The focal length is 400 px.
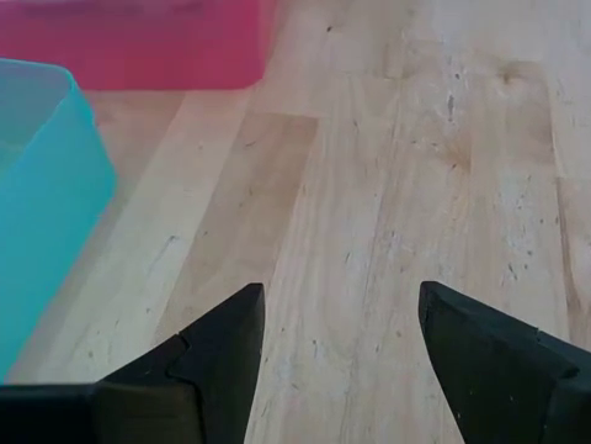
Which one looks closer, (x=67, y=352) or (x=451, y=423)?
(x=451, y=423)

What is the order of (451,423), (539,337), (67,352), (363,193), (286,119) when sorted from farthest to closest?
(286,119) > (363,193) > (67,352) > (451,423) > (539,337)

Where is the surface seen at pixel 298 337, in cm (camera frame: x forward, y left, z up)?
(18.1, -0.1, -5.2)

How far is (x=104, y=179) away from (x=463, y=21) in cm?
27.1

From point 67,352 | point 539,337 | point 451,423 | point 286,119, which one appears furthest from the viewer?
point 286,119

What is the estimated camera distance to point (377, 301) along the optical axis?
187 millimetres

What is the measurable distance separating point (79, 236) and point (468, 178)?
212 millimetres

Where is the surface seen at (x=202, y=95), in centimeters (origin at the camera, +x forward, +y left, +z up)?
(27.0, 6.2, 8.5)

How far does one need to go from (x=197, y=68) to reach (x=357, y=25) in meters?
0.127

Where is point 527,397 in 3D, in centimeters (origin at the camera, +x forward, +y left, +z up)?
(6.1, -3.6, -2.8)

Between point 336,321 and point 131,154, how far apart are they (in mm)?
161

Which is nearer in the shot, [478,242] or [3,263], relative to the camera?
[3,263]

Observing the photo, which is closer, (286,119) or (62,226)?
(62,226)

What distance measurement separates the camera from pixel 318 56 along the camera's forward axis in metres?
0.283

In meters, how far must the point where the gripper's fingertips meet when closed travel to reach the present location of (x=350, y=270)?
0.089

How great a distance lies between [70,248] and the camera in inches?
8.08

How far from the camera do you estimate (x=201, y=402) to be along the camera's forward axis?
0.061m

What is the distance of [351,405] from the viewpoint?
165 mm

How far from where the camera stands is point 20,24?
0.230 m

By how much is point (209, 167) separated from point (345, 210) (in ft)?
0.278

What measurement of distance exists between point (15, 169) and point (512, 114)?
0.263 m

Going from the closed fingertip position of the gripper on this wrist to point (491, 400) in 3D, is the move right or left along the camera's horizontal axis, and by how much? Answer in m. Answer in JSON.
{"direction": "right", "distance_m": 0.023}

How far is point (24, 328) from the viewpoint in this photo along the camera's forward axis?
187 mm

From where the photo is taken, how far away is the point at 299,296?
19.2cm

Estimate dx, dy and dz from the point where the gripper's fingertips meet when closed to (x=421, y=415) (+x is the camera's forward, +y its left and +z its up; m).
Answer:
(0.052, -0.039, -0.059)

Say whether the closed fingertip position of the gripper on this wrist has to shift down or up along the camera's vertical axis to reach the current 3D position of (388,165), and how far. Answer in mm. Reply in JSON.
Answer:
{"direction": "up", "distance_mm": 52}

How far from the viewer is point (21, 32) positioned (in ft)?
0.774
